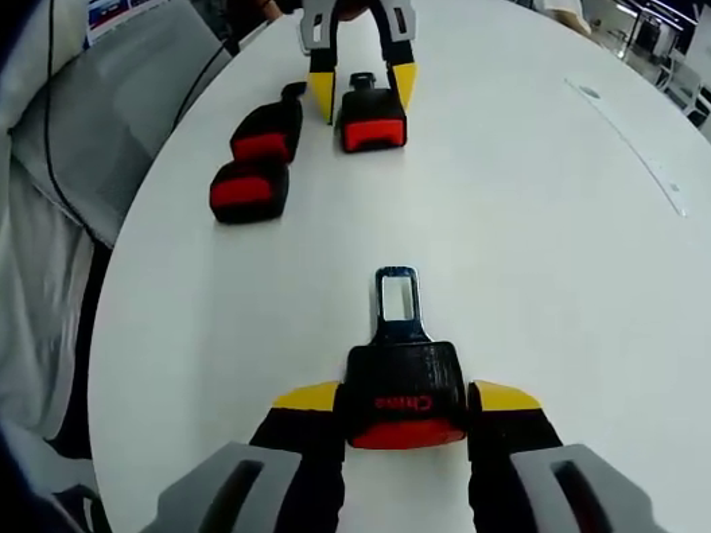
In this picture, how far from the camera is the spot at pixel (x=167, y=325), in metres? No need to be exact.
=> 0.16 m
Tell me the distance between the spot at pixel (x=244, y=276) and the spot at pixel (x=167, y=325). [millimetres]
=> 65 mm
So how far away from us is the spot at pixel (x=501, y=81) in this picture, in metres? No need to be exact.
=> 0.28 m
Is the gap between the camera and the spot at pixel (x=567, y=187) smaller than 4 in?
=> no
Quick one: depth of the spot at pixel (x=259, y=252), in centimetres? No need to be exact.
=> 18 cm
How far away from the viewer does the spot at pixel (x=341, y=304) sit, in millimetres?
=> 153 mm
